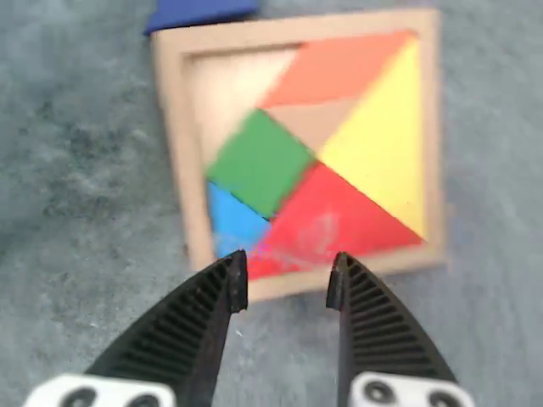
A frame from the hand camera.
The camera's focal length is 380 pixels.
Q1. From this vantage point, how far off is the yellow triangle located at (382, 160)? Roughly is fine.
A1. roughly 0.19 metres

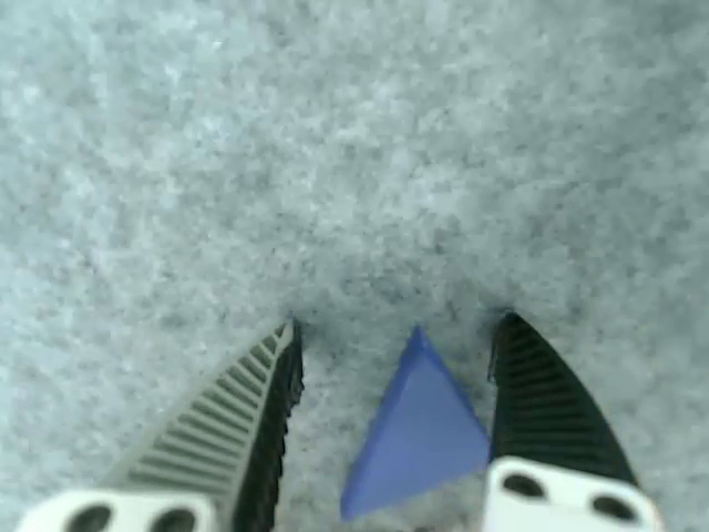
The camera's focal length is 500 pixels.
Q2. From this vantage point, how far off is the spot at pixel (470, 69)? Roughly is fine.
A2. roughly 0.09 metres

